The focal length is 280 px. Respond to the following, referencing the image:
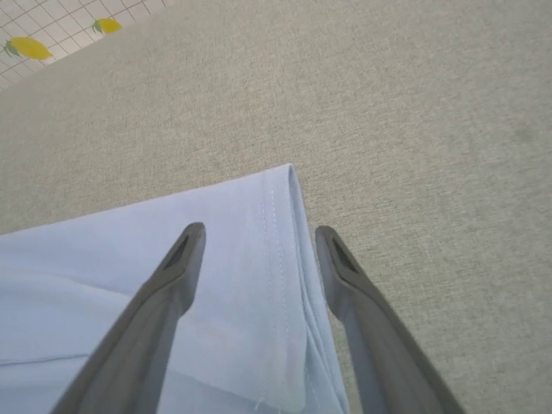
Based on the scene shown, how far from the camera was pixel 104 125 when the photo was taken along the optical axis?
9.68 inches

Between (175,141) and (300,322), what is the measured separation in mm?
160

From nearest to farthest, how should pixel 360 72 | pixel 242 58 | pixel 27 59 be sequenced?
1. pixel 360 72
2. pixel 242 58
3. pixel 27 59

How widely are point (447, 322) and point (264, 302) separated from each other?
9.0 centimetres

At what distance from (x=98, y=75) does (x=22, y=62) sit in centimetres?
82.3

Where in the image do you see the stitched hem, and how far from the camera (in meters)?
[278,259], 0.158 meters

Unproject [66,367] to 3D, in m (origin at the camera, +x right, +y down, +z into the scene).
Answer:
(-0.131, 0.101, 0.163)

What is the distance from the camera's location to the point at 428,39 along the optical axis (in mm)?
207

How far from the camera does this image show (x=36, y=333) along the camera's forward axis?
0.174 metres

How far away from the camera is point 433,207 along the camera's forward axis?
16.3 cm

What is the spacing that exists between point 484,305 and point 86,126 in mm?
325

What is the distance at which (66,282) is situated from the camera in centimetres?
17.6

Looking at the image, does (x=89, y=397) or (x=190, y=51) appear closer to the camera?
(x=89, y=397)

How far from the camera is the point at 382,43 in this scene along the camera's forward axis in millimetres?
212

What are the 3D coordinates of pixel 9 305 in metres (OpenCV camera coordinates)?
(-0.195, 0.072, 0.186)

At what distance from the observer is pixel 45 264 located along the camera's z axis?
19.0 centimetres

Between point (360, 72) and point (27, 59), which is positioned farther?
point (27, 59)

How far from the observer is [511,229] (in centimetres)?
15.3
